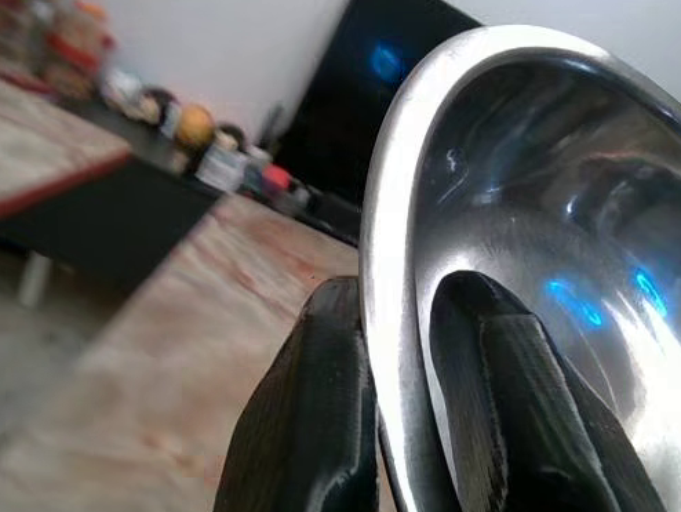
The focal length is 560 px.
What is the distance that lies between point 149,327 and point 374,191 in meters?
0.39

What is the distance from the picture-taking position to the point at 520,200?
163 mm

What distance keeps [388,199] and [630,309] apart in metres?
0.13

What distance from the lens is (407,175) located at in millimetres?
90

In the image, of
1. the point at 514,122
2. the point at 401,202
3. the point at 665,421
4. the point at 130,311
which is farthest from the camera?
the point at 130,311

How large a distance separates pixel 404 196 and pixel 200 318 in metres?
0.43

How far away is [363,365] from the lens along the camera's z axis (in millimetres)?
69

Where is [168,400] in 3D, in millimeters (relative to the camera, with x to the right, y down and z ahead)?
(-114, 96, 376)

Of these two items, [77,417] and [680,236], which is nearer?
[680,236]

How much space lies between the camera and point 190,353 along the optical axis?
439mm

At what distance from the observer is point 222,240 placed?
69.0 cm

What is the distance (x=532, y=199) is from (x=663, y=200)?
0.05m

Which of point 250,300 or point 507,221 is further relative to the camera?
point 250,300

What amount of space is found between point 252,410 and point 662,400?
0.500 ft

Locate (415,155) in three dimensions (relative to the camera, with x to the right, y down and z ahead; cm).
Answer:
(1.3, -1.7, 9.2)

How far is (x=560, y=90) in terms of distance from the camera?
0.14 metres

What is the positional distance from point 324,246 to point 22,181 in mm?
412

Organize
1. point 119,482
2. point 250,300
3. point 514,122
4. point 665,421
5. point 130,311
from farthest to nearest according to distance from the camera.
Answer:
point 250,300 → point 130,311 → point 119,482 → point 665,421 → point 514,122

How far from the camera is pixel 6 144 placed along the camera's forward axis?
0.64 metres

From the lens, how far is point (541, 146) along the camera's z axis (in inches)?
6.11

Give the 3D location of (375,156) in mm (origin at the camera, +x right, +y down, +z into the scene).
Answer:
(6, -16, 92)

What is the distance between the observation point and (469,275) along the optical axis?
9.0 centimetres

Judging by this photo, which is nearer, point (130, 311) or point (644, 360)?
point (644, 360)
